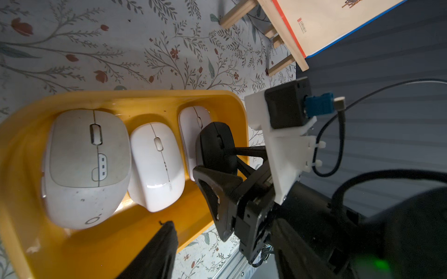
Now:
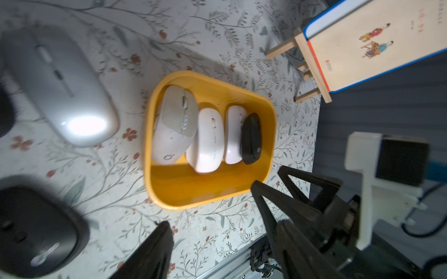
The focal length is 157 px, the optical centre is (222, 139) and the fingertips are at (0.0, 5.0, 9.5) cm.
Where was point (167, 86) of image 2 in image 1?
[53, 117]
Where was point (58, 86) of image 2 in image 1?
out of view
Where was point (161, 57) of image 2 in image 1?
[36, 69]
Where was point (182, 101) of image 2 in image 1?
[90, 133]
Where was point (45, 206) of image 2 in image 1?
out of view
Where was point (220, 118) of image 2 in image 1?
[170, 132]
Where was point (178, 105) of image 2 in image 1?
[82, 143]
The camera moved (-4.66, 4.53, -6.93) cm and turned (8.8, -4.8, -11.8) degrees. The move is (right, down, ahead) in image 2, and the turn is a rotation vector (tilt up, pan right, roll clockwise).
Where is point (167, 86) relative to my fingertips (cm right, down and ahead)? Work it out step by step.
In image 1: (53, 117)
Lens distortion: small
Corrected for the turn = (53, 117) rotated by (-8.8, 4.8, 11.8) degrees = (87, 113)
Disparity in x = 87 - 167 = -80 px
Pixels from centre = 87 - 222 = -135 px
Depth = (focal length × move right - pixels from centre × move ahead) / disparity = (157 × (-4.66) - (-135) × (-6.93)) / (-80) = (-731.62 - 935.55) / (-80) = -1667.17 / (-80) = 20.8 cm
Right of the camera ≈ -7.4 cm
Down from the camera ≈ -6.6 cm
Offset = (right, down, depth) - fingertips = (-7.4, -6.6, 20.8) - (0.0, 5.0, 9.5) = (-7.4, -11.6, 11.3) cm
Between the fingers? no
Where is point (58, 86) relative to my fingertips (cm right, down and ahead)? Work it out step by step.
In image 1: out of view, so can't triangulate
Estimated depth ≈ 14.5 cm
Right of the camera ≈ -15.3 cm
Down from the camera ≈ -4.6 cm
Offset = (right, down, depth) - fingertips = (-15.3, -4.6, 14.5) - (0.0, 5.0, 9.5) = (-15.3, -9.6, 5.0) cm
Between the fingers? no
